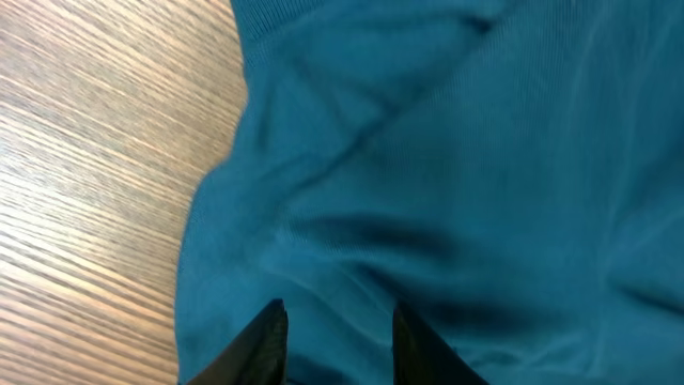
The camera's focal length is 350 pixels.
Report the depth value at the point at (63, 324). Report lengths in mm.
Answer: 162 mm
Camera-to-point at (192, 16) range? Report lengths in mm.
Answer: 130 mm
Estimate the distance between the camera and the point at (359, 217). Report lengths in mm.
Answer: 168 mm
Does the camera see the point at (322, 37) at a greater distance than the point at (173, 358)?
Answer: no
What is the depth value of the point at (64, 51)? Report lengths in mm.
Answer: 125 mm
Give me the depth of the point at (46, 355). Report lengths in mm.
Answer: 165 mm
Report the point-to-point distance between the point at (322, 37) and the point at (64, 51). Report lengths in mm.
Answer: 95 mm
